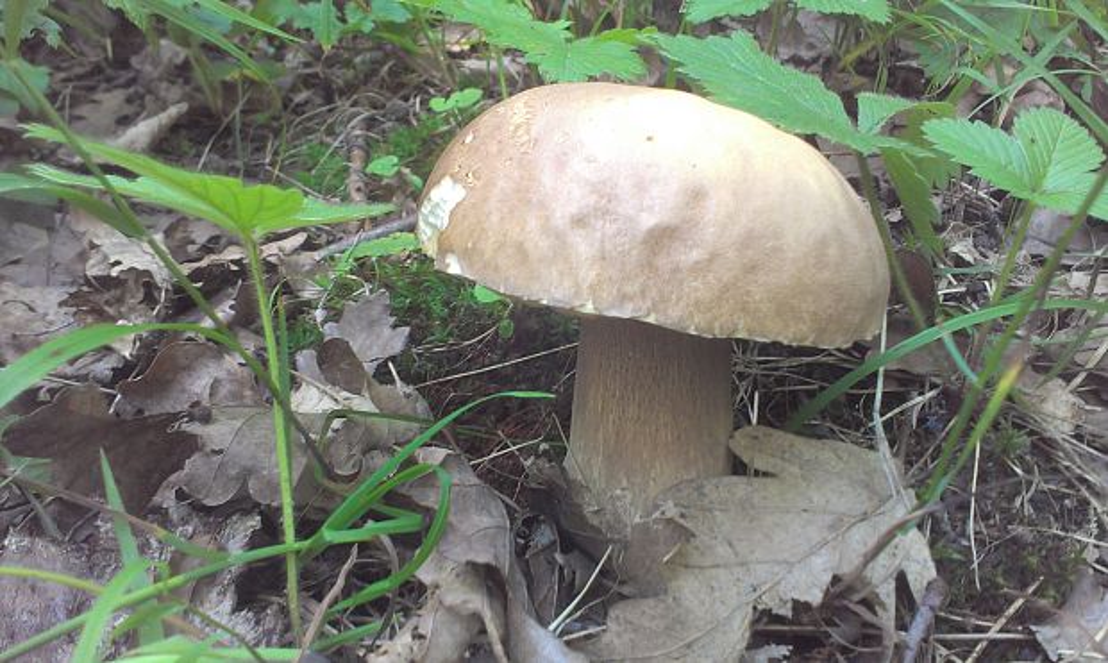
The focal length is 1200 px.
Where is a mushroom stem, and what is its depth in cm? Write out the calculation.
Pixel: (646, 415)
Endpoints: (612, 535), (669, 329)
Span in pixels = sqrt((669 - 612)**2 + (535 - 329)**2) = 214 px
Actual span ~ 6.7 cm
Distance from the camera = focal length * actual span / span in pixels = 1200 * 6.7 / 214 = 37.6 cm
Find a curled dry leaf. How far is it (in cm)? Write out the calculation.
Pixel: (188, 381)
Endpoints: (118, 390), (252, 374)
Span in pixels = sqrt((252 - 118)**2 + (390 - 374)**2) = 135 px
Actual span ~ 4.6 cm
Distance from the camera = focal length * actual span / span in pixels = 1200 * 4.6 / 135 = 40.9 cm
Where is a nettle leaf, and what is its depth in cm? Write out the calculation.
Pixel: (781, 92)
Endpoints: (653, 38), (924, 152)
Span in pixels = sqrt((924 - 653)**2 + (152 - 38)**2) = 294 px
Actual span ~ 8.8 cm
Distance from the camera = focal length * actual span / span in pixels = 1200 * 8.8 / 294 = 35.9 cm
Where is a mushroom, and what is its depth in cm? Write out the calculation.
Pixel: (654, 261)
Endpoints: (469, 125), (847, 344)
Span in pixels = sqrt((847 - 469)**2 + (344 - 125)**2) = 437 px
Actual span ~ 11.8 cm
Distance from the camera = focal length * actual span / span in pixels = 1200 * 11.8 / 437 = 32.4 cm
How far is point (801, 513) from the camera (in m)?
0.350
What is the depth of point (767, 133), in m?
0.333
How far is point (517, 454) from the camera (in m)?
0.409
